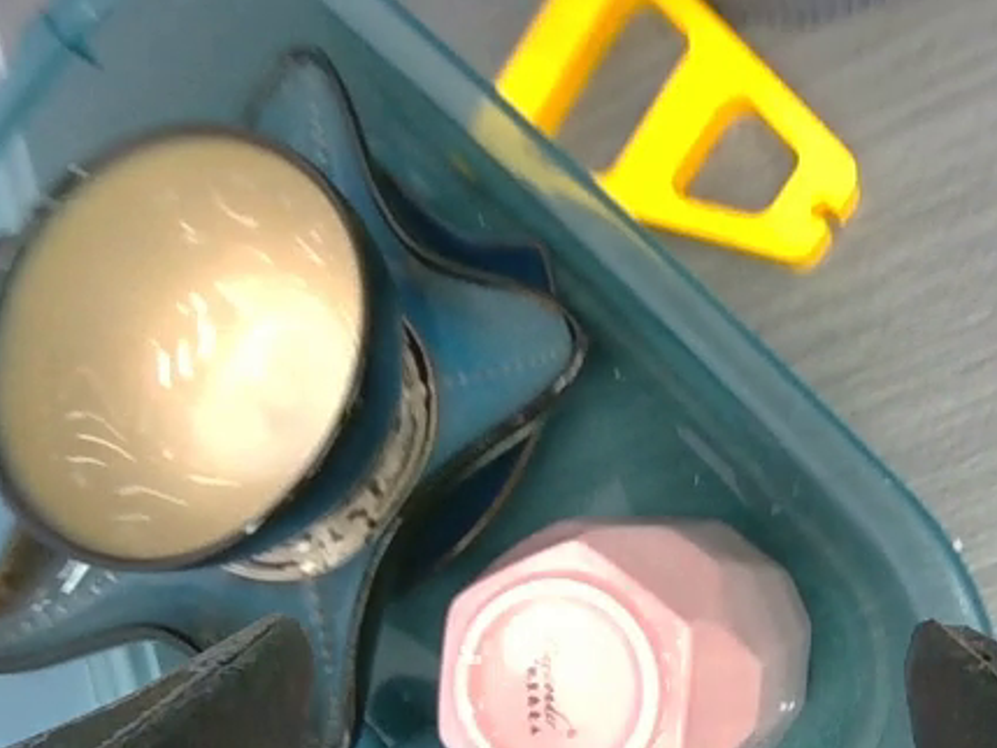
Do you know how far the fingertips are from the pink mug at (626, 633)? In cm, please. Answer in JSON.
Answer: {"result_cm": 6.4}
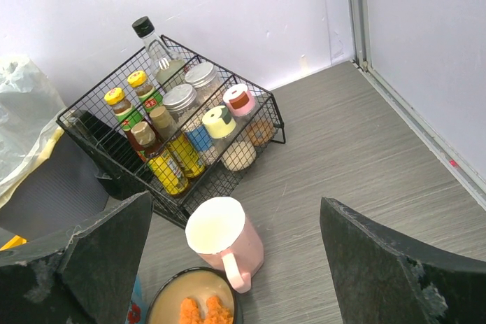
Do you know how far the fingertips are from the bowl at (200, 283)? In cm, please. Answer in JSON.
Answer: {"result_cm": 30.2}
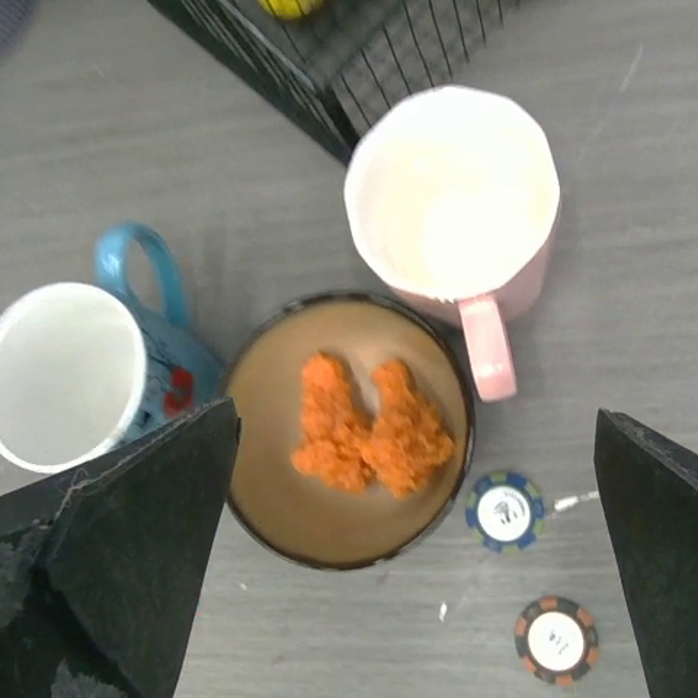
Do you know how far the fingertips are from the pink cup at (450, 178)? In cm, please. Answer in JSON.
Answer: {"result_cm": 12.9}
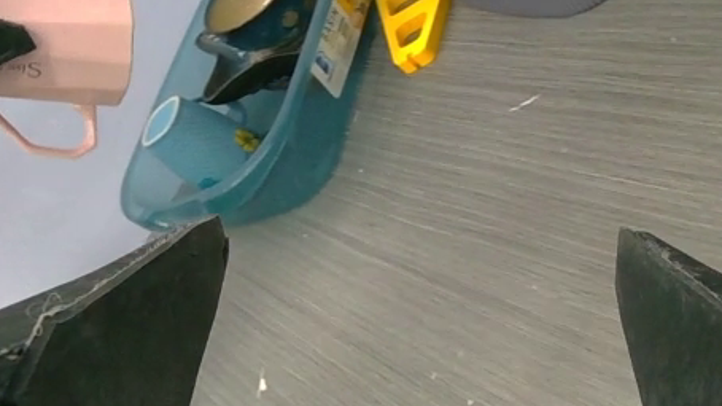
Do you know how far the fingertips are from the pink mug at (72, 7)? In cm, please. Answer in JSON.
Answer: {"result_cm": 35.6}
